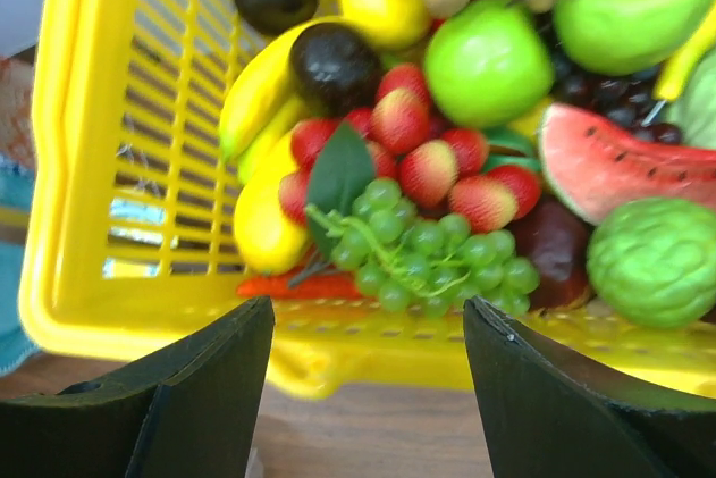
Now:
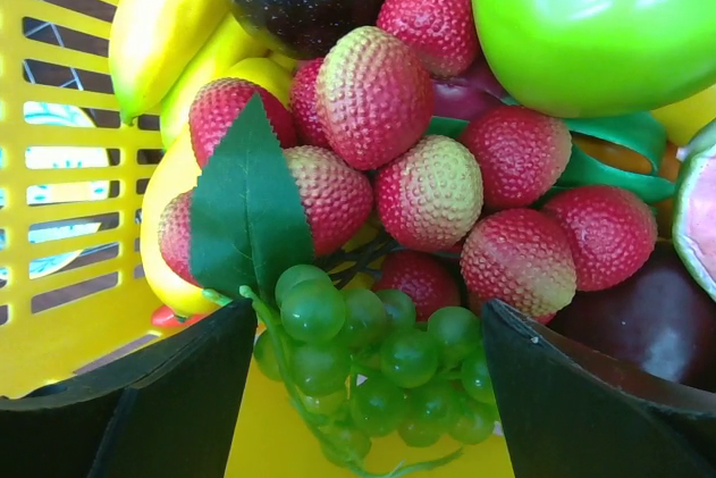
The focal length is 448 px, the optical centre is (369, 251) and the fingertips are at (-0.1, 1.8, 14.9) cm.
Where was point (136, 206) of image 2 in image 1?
[221, 220]
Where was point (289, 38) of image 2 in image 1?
[332, 102]
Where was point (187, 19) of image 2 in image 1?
[265, 104]
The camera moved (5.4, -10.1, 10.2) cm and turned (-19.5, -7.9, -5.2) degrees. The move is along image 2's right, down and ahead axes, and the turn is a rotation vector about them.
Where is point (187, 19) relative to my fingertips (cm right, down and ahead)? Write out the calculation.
In image 1: (265, 104)
Lens distortion: small
With the camera's turn undone = (265, 104) rotated by (19.5, 7.9, 5.2) degrees = (339, -97)
Disparity in x = 339 - 187 = 152 px
Pixels from centre = 339 - 369 = -30 px
Depth = (focal length * move right - pixels from centre * move ahead) / disparity = (448 * 5.4 - (-30) * 10.2) / 152 = (2419.2 - (-306)) / 152 = 2725.2 / 152 = 17.9 cm
Right of the camera = (x - centre x) * depth / focal length = (187 - 369) * 17.9 / 448 = -7.3 cm
Down from the camera = (y - centre y) * depth / focal length = (19 - 251) * 17.9 / 448 = -9.3 cm
From the fingertips = (right, down, depth) - fingertips = (-7.3, -9.3, 17.9) - (-0.1, 1.8, 14.9) = (-7.2, -11.1, 3.0) cm
If I closed now, would that point be between the fingertips? no
